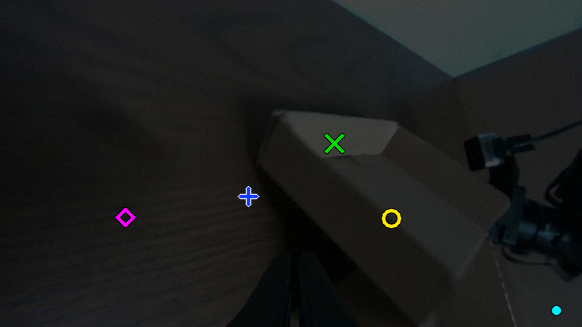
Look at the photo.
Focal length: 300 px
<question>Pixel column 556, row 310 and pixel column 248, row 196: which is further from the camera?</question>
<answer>Pixel column 556, row 310</answer>
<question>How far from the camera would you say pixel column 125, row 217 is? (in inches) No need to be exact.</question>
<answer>~6 inches</answer>
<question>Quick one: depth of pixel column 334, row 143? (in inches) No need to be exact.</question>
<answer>~11 inches</answer>
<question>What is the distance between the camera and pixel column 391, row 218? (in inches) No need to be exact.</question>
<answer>~7 inches</answer>
